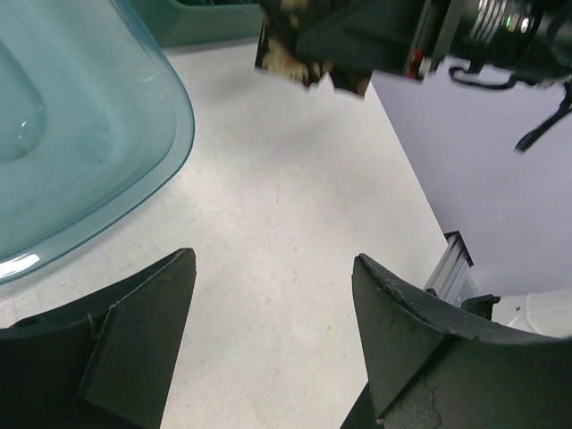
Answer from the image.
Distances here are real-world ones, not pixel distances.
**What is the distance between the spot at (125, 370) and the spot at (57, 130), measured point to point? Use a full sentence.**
In the real scene, the spot at (125, 370) and the spot at (57, 130) are separated by 30.2 centimetres, point to point.

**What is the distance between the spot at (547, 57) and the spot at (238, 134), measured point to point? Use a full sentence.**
In the real scene, the spot at (547, 57) and the spot at (238, 134) are separated by 32.0 centimetres, point to point.

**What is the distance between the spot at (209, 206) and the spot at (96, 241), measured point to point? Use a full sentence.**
In the real scene, the spot at (209, 206) and the spot at (96, 241) are separated by 12.4 centimetres, point to point.

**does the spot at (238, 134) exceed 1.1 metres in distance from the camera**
No.

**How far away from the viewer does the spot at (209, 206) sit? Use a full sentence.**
The camera sees the spot at (209, 206) at a depth of 39.9 centimetres.

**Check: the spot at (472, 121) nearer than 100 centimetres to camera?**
Yes.

